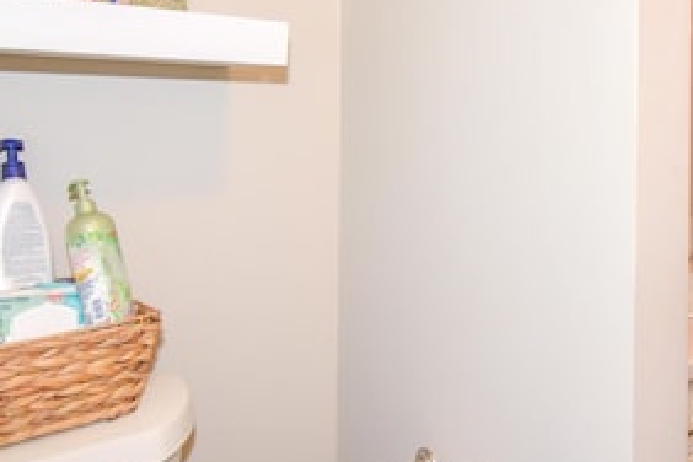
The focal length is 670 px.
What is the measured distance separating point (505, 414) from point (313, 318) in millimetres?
491

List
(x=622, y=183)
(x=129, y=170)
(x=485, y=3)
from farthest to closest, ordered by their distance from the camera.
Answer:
(x=129, y=170)
(x=485, y=3)
(x=622, y=183)

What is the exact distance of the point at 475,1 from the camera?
0.96 m

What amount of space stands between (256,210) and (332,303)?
0.83 feet

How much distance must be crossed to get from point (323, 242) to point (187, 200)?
27cm

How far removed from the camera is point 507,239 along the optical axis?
3.15 feet

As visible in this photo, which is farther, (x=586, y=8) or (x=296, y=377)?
(x=296, y=377)

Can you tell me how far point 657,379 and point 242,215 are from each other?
767mm

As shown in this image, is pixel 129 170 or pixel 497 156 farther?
pixel 129 170

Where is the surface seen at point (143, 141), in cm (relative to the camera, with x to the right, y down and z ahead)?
(-31, -16, 119)

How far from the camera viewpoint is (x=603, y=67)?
766mm

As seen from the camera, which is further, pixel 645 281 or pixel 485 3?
pixel 485 3

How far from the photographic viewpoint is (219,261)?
1.28 m

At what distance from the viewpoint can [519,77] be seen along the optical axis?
899 millimetres

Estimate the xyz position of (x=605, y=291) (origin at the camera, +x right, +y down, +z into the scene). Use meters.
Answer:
(0.33, 0.08, 0.81)

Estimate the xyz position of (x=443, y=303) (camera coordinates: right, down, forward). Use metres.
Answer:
(0.16, 0.11, 1.10)

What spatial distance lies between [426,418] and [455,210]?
1.19 ft

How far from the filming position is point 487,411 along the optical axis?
1.04 m

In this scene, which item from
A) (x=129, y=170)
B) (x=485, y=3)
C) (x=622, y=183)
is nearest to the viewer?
(x=622, y=183)

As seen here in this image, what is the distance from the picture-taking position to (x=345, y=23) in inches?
51.1

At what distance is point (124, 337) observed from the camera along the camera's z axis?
988mm

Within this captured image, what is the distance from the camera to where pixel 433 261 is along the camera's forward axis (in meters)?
1.12

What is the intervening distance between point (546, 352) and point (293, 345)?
23.1 inches
